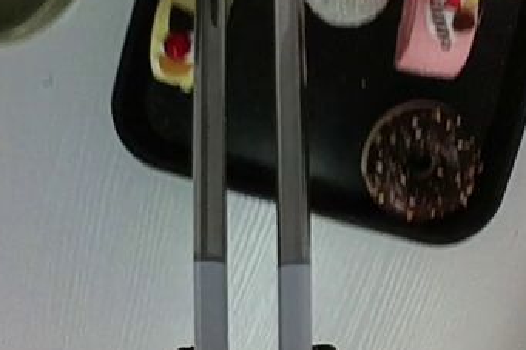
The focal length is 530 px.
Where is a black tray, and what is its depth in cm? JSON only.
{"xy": [355, 82], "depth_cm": 31.7}
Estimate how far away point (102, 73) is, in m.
0.34
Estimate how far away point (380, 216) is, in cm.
30.6
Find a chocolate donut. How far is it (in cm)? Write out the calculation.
Position in the image: (420, 162)
Endpoints: (368, 186), (471, 137)
Size in the image = sqrt((471 - 368)**2 + (186 - 137)**2) = 114 px
Physical size ~ 6.5 cm
Distance from the camera = focal length * physical size / size in the image = 530 * 6.5 / 114 = 30.2 cm
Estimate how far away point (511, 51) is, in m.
0.30
